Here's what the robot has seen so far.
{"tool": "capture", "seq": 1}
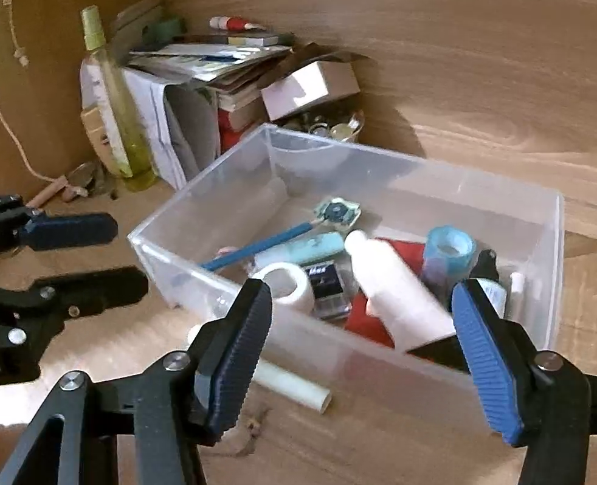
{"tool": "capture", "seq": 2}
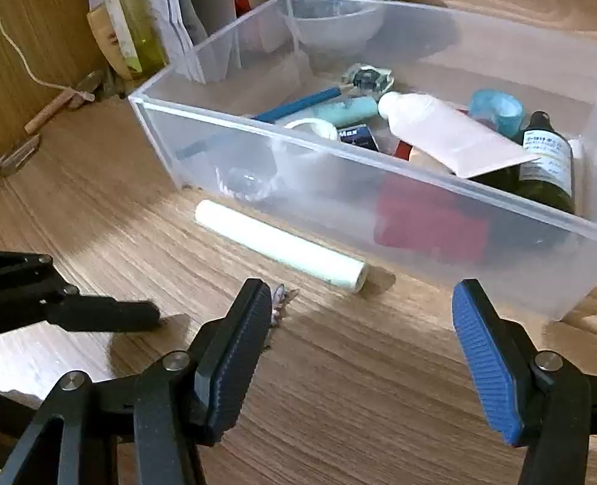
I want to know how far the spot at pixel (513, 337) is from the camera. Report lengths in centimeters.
approx. 8.2 cm
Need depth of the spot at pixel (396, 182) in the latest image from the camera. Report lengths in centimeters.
approx. 13.0 cm
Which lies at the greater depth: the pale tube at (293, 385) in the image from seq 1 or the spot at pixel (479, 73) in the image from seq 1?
the spot at pixel (479, 73) in the image from seq 1
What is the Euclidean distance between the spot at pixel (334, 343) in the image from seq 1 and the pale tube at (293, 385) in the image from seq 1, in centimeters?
approx. 6.2 cm
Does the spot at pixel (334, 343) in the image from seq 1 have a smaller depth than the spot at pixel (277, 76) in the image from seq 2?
yes
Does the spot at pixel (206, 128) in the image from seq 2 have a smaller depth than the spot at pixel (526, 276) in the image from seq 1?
yes
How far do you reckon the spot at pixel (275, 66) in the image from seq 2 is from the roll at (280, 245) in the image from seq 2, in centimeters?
approx. 16.7 cm
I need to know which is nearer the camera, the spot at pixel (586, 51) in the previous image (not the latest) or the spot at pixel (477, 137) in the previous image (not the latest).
the spot at pixel (586, 51) in the previous image (not the latest)
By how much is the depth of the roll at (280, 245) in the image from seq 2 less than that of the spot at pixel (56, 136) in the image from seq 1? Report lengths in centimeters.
23.5 cm
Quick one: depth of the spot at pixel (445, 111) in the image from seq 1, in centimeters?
approx. 33.4 cm
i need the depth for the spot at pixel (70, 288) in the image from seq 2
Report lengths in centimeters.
approx. 16.6 cm
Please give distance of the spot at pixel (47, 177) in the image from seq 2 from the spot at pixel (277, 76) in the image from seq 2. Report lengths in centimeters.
approx. 24.9 cm
